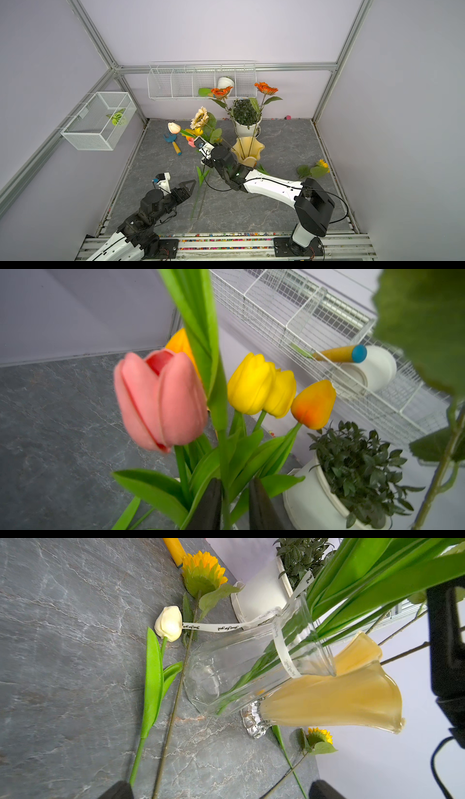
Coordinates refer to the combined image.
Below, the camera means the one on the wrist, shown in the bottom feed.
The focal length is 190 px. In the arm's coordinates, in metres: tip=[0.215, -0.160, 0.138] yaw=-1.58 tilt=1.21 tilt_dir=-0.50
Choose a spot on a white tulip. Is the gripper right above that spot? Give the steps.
White tulip: at (169, 622)
Spot straight below the gripper: (107, 792)
Gap right in the image ≈ 0.014 m
Gap up in the image ≈ 0.183 m
Image right, in the arm's axes = (cos(yaw), sin(yaw)) = (cos(-1.58), sin(-1.58)) = (-0.009, -1.000)
Image up, in the arm's axes = (-sin(yaw), cos(yaw)) = (1.000, -0.009)
Move = gap right × image right + gap up × image up = 0.014 × (-0.009, -1.000) + 0.183 × (1.000, -0.009) = (0.183, -0.016) m
Goal = tip + move = (0.215, -0.160) + (0.183, -0.016) = (0.398, -0.176) m
Length of the move = √(0.183² + (-0.016)²) = 0.184 m
Lined up (within 0.02 m)? 0.184 ≥ 0.02, so no
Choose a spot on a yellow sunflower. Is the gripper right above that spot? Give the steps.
Yellow sunflower: at (202, 569)
Spot straight below the gripper: (107, 792)
Gap right in the image ≈ 0.045 m
Gap up in the image ≈ 0.306 m
Image right, in the arm's axes = (cos(yaw), sin(yaw)) = (cos(-1.58), sin(-1.58)) = (-0.009, -1.000)
Image up, in the arm's axes = (-sin(yaw), cos(yaw)) = (1.000, -0.009)
Move = gap right × image right + gap up × image up = 0.045 × (-0.009, -1.000) + 0.306 × (1.000, -0.009) = (0.306, -0.048) m
Goal = tip + move = (0.215, -0.160) + (0.306, -0.048) = (0.521, -0.208) m
Length of the move = √(0.306² + (-0.048)²) = 0.310 m
Lined up (within 0.02 m)? 0.310 ≥ 0.02, so no
